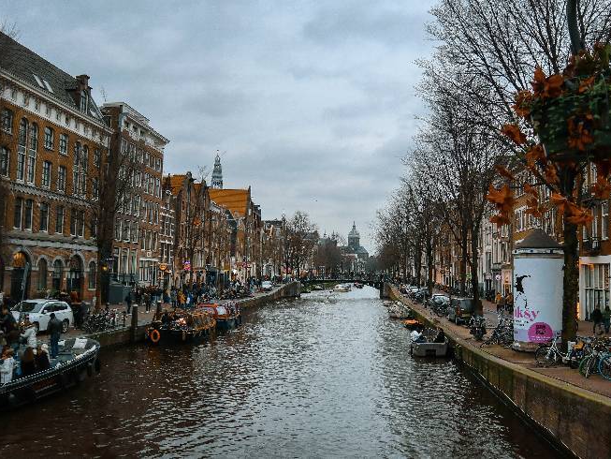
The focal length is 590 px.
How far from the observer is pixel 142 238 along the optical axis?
66.6 metres

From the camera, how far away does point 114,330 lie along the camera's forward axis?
32.9m

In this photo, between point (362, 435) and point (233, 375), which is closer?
point (362, 435)

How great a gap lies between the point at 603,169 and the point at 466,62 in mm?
18456

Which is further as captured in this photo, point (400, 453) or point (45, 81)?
point (45, 81)

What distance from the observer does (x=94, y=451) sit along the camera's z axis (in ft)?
49.4

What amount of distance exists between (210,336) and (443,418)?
25.0m

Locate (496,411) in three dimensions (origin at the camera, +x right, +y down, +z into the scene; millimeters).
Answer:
(6384, 6090, 19227)

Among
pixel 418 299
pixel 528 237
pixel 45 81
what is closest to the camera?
pixel 528 237

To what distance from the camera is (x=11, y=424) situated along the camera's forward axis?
56.9ft

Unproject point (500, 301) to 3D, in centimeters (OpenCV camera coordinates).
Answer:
(1626, 598, 4800)

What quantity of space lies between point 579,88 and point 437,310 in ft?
150

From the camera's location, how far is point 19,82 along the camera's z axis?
42420 millimetres

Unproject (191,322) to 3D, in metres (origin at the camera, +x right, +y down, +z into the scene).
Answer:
(-7.11, 5.83, 37.18)

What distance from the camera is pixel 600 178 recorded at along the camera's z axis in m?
5.52

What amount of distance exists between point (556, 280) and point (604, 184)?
20025 millimetres

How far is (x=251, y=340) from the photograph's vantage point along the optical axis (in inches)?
1548

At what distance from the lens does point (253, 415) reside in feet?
62.2

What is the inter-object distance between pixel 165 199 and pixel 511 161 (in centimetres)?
5678

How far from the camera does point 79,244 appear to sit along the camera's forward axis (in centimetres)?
5075

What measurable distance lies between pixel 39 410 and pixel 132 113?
1878 inches

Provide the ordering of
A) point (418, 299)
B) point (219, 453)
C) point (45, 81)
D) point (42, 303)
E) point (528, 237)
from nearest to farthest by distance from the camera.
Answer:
1. point (219, 453)
2. point (528, 237)
3. point (42, 303)
4. point (45, 81)
5. point (418, 299)

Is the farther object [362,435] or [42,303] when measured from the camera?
[42,303]
